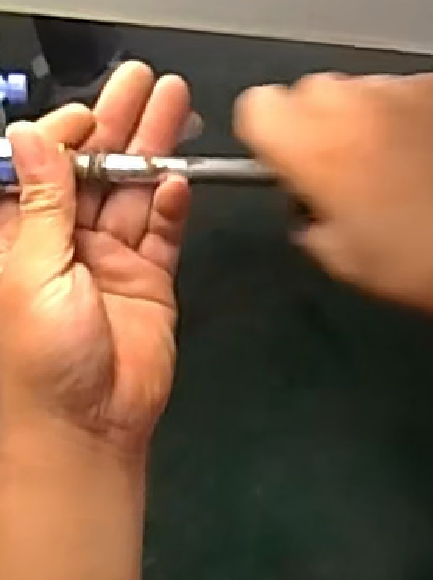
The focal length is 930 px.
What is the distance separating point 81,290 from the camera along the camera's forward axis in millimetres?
383

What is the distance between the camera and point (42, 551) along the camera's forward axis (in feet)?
1.17

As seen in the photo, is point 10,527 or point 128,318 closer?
point 10,527

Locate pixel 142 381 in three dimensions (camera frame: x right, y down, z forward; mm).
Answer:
(-32, 39, 394)

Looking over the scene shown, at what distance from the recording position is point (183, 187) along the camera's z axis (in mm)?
407

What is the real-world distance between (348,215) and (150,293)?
3.97 inches

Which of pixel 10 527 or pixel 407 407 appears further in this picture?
pixel 407 407

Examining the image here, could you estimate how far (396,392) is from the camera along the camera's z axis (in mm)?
1214

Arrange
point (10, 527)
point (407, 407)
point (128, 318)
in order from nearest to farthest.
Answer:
point (10, 527) → point (128, 318) → point (407, 407)

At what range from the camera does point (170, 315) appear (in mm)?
420

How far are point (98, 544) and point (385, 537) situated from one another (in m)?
0.79

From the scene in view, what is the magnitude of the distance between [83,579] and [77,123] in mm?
193

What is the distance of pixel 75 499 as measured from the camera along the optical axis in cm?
36.8

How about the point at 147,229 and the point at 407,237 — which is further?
the point at 147,229

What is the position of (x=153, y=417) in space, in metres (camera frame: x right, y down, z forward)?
(-0.027, 0.055, 0.395)

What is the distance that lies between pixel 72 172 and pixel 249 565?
749 millimetres

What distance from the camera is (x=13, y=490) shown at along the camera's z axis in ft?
1.21

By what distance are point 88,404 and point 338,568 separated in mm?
760

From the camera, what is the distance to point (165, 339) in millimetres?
411

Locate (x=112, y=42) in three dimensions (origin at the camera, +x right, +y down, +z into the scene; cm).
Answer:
(-15.7, -37.4, 144.6)

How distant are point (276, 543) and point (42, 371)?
2.501 ft

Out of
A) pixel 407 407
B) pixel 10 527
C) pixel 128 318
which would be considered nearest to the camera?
pixel 10 527

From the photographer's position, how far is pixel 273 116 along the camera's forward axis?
0.39m
